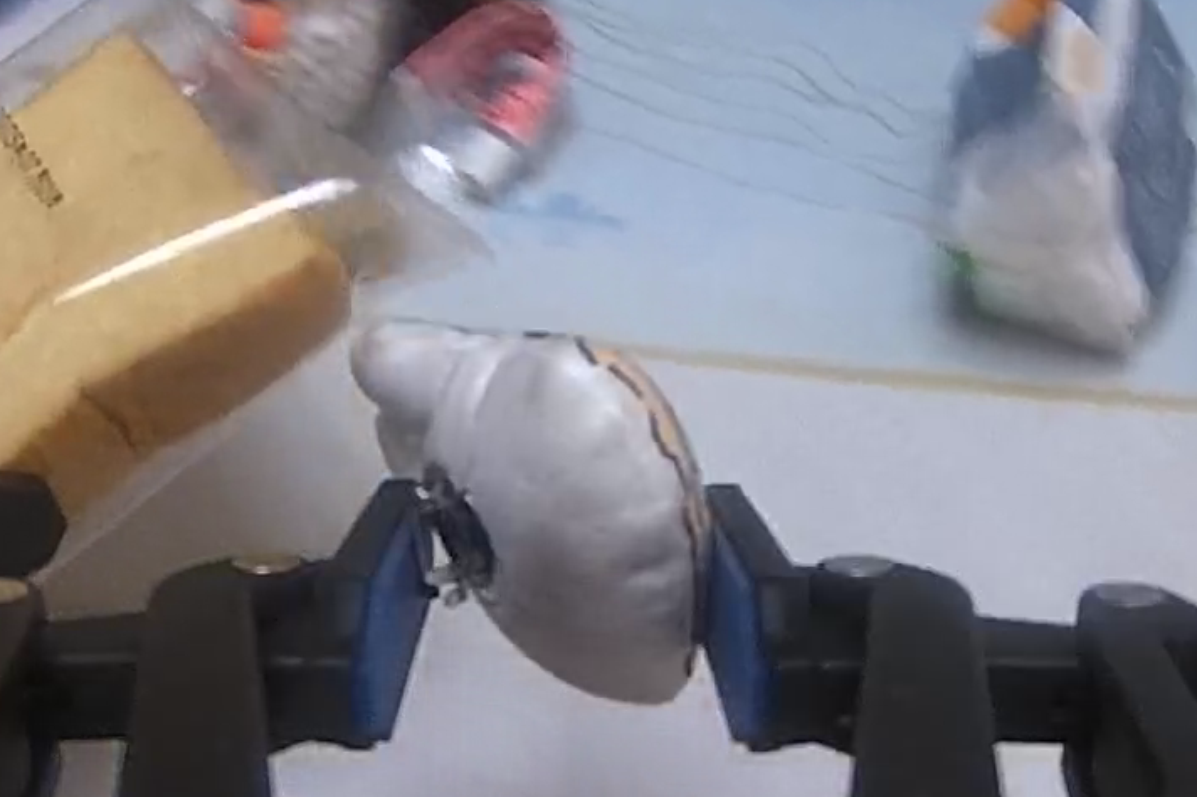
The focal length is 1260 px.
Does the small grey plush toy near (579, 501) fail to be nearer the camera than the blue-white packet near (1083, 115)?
no
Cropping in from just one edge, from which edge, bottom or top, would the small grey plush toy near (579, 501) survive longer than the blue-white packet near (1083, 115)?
top
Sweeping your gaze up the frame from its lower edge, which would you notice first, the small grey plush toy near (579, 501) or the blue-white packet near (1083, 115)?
the small grey plush toy
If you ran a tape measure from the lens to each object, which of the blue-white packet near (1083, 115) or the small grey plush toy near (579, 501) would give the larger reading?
the blue-white packet
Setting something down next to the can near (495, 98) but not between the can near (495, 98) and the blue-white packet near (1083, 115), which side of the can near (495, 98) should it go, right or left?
left
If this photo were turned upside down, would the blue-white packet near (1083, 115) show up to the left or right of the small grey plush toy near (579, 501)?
left
